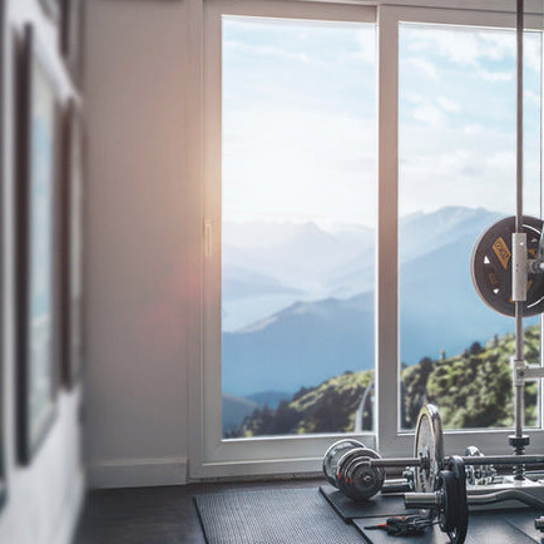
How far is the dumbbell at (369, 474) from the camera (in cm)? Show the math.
Endpoints: (321, 467), (406, 466)
Actual span ≈ 25.6 cm
Span in pixels = sqrt((406 - 321)^2 + (467 - 466)^2) = 85 px
Focal length ≈ 890 px
Depth = focal length * actual span / span in pixels = 890 * 25.6 / 85 = 268.0 cm
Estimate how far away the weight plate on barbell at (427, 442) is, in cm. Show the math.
Endpoints: (430, 403), (428, 492)
Actual span ≈ 25.5 cm
Span in pixels = sqrt((430 - 428)^2 + (492 - 403)^2) = 89 px
Depth = focal length * actual span / span in pixels = 890 * 25.5 / 89 = 255.0 cm
